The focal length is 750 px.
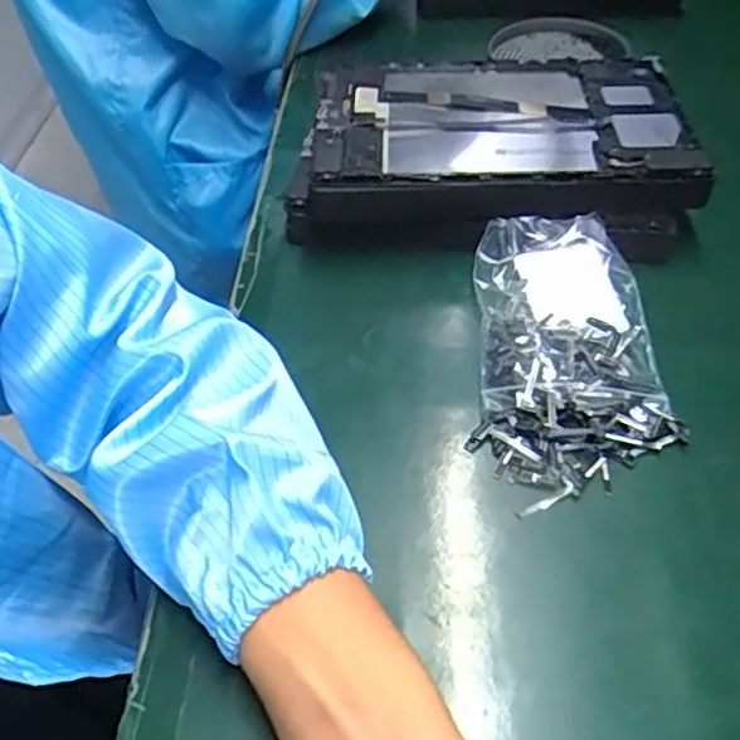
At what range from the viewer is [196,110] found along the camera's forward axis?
2.485ft

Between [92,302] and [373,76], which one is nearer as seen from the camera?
[92,302]

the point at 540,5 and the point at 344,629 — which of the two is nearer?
the point at 344,629

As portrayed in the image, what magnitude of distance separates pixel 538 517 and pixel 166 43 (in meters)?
0.62

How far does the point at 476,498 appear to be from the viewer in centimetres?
36.1

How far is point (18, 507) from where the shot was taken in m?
0.32

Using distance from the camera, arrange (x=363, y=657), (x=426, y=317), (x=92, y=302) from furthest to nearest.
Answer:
(x=426, y=317) > (x=92, y=302) > (x=363, y=657)

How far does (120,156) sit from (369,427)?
0.54 metres

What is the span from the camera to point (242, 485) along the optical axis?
11.06 inches

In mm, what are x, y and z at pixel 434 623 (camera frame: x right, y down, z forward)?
(28, 109, 320)

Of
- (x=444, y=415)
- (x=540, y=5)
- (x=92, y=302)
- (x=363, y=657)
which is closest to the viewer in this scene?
(x=363, y=657)

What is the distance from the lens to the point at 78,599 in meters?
0.38

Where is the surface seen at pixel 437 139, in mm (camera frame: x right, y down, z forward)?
(44, -151, 488)

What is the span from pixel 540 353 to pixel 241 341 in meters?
0.16

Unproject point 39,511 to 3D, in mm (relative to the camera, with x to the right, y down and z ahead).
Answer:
(-148, 63, 334)

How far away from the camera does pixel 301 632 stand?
26.8cm

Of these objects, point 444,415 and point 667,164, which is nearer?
point 444,415

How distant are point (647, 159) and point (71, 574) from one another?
40.6 cm

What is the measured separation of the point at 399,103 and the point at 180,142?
345 millimetres

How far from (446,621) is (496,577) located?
0.101 feet

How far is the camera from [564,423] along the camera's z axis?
0.38m

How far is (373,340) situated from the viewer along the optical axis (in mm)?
435

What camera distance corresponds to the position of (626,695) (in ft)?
0.98
